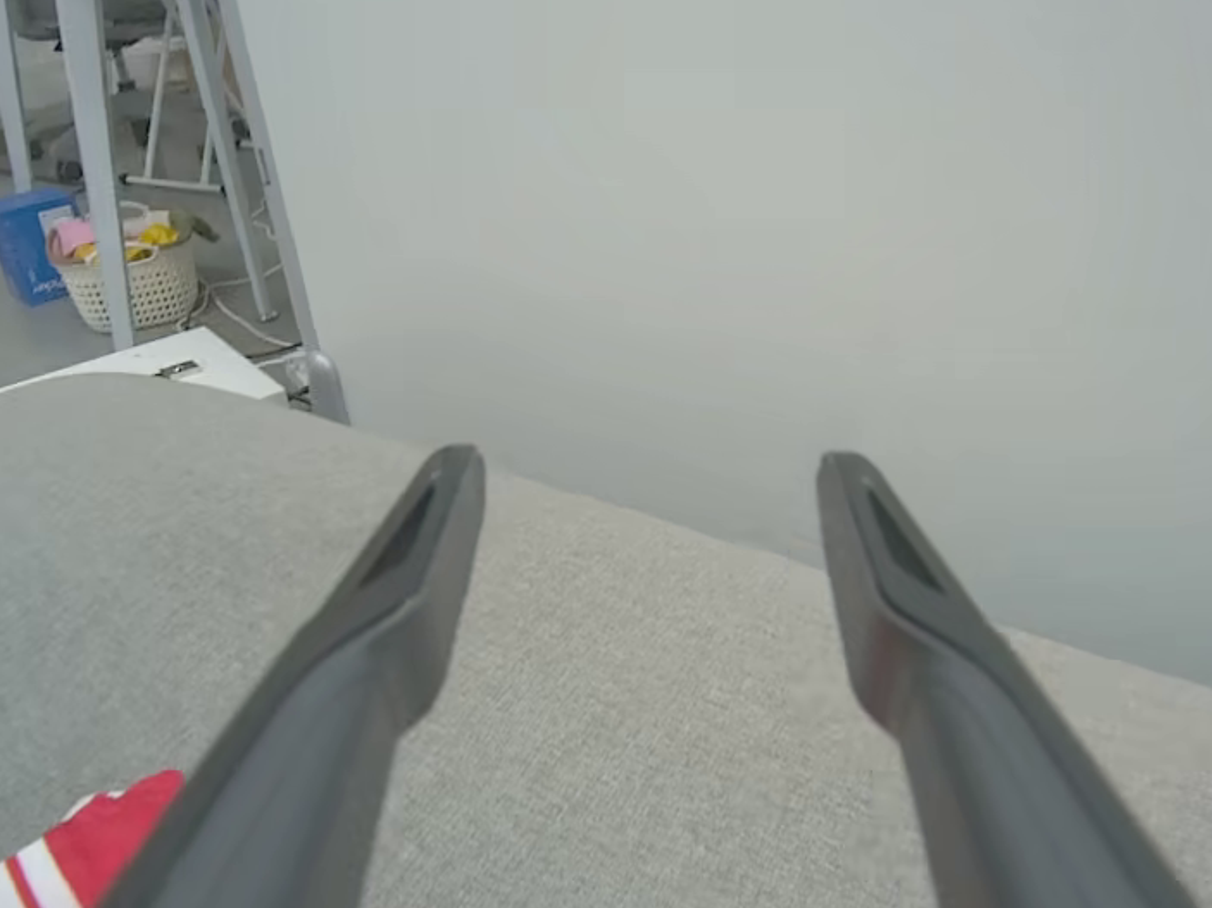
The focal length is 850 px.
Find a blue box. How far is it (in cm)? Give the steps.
Position in the image: (14, 214)
Edges: (23, 192), (54, 298)
Span in pixels = √((54 - 23)² + (298 - 192)²) = 110 px
Actual span ≈ 21.8 cm
Depth = focal length × actual span / span in pixels = 850 × 21.8 / 110 = 168.5 cm
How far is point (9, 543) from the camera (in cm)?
44.0
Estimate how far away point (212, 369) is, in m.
1.063
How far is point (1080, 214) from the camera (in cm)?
45.7
